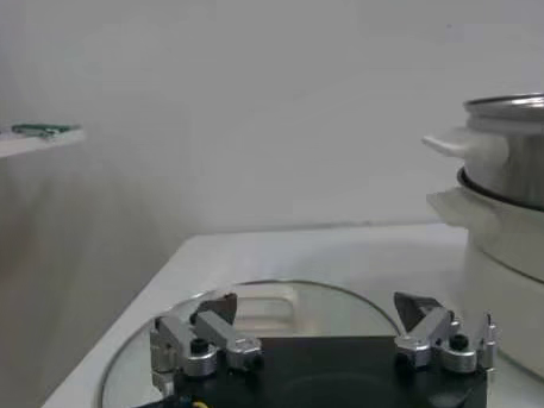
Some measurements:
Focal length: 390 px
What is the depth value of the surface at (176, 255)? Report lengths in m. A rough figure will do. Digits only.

0.64

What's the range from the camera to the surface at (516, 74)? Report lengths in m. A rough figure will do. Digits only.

0.60

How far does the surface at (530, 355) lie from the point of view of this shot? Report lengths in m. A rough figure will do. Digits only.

0.29

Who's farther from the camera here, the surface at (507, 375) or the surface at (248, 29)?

surface at (248, 29)

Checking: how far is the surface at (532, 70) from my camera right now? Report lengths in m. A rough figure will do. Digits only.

0.59

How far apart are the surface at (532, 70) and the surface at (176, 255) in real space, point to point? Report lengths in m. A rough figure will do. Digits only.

0.64

